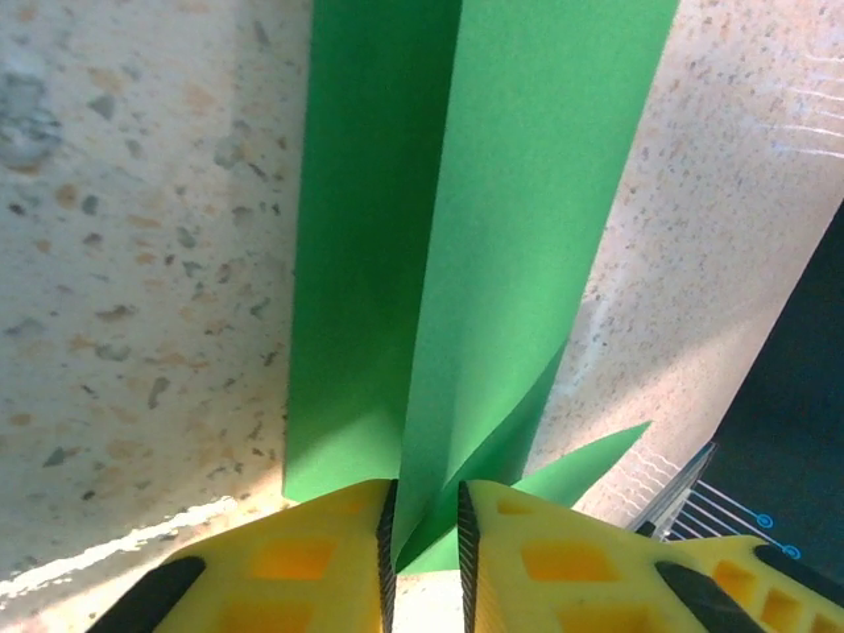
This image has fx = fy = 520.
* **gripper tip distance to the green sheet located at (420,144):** 2.4 in
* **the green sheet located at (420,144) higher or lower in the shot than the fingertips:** higher
